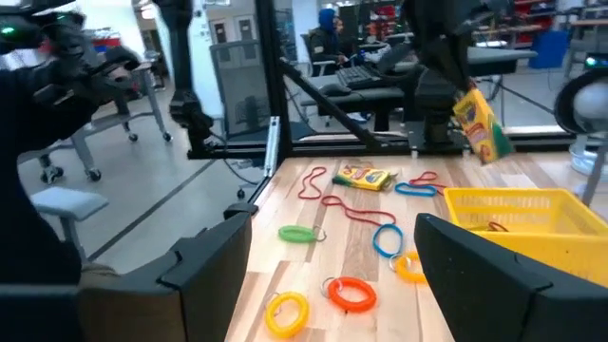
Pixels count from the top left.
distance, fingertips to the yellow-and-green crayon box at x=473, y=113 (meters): 0.397
